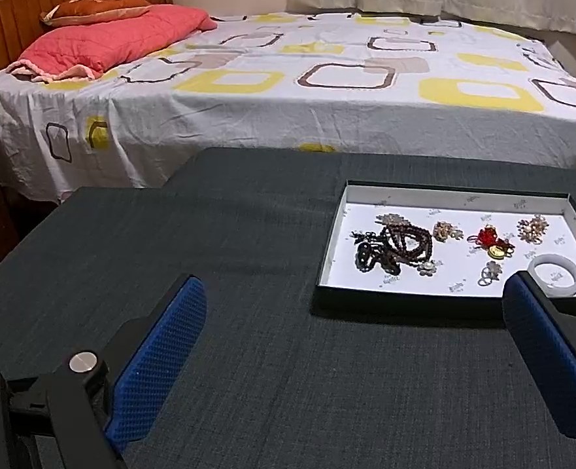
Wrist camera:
Question: closer one? point <518, 245> / the dark table at <355, 435>
Answer: The dark table at <355, 435>

Question: Estimate the camera's range to point <43, 177>.
Answer: 1.025 m

Question: Is point <237, 124> less than 1 m away from where the picture was taken? Reply YES or NO.
Answer: YES

Question: Find the depth of point <278, 391>.
Answer: 0.335 m

Question: What distance is there between point <278, 391> and the dark table at <355, 435>?
Answer: 0.077 m

